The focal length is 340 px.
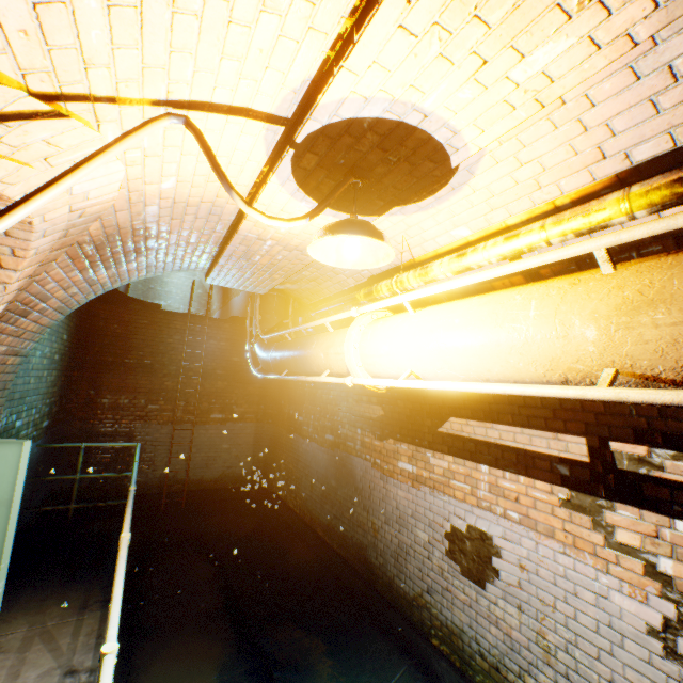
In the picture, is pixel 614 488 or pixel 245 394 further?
pixel 245 394

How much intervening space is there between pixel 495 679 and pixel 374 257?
4.04 m

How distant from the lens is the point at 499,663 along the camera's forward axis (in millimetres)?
3184

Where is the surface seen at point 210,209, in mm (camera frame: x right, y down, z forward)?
(-1027, -1035, 2682)

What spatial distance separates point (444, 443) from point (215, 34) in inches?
156

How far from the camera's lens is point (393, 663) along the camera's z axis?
392cm

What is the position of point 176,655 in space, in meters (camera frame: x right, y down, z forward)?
(-2.07, 3.95, 4.29)

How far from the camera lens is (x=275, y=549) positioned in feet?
21.8

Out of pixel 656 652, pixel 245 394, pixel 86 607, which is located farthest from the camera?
pixel 245 394

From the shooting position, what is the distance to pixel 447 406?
12.8 ft

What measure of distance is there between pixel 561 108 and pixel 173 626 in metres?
6.86

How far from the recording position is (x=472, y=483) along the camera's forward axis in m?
3.64

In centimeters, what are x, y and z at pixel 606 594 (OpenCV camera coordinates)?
(197, 189, 254)

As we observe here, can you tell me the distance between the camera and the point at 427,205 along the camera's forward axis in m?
2.38

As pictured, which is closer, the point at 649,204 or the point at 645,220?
the point at 649,204

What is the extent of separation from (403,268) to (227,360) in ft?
22.6

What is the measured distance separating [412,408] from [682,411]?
2637 mm

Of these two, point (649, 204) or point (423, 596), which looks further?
point (423, 596)

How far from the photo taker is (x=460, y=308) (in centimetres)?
170

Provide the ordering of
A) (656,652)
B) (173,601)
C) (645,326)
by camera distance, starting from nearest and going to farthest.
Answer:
1. (645,326)
2. (656,652)
3. (173,601)

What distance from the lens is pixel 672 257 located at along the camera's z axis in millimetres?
1032

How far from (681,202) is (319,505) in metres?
6.68

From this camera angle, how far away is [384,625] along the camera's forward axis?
14.5 feet
